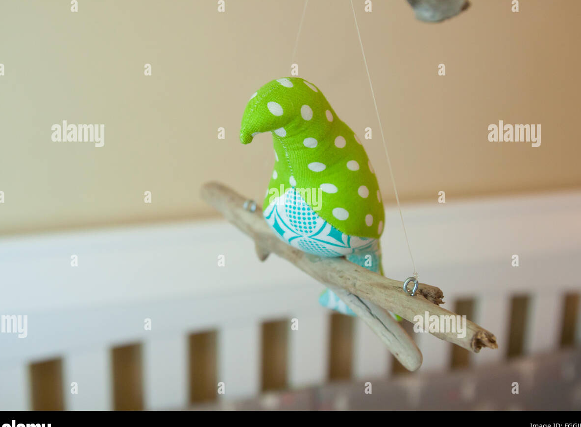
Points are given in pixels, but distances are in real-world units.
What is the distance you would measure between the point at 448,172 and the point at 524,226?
213 mm

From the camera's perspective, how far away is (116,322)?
96 cm

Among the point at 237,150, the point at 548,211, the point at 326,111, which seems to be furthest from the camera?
the point at 548,211

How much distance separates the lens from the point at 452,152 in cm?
119

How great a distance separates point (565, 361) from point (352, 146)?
111cm

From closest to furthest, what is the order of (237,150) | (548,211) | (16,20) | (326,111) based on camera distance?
(326,111) < (16,20) < (237,150) < (548,211)

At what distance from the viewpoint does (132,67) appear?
37.2 inches

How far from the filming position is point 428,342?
1.24 metres

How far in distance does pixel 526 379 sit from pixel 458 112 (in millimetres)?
650

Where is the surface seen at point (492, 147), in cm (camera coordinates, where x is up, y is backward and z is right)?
(14, -122, 44)

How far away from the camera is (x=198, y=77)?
0.98 m

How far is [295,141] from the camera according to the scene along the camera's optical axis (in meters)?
0.45

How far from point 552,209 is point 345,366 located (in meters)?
0.58

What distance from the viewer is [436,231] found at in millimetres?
1163

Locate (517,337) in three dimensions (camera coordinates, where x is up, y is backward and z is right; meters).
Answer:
(-0.31, -1.37, 0.56)

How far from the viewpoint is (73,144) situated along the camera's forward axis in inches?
37.2

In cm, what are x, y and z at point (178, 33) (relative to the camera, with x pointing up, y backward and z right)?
(31, -96, -19)

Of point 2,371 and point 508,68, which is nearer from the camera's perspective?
point 2,371

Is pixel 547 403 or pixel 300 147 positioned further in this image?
pixel 547 403

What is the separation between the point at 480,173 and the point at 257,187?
1.66ft

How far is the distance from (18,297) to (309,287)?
0.51m

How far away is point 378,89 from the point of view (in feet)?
3.57

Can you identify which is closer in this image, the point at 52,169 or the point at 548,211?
the point at 52,169
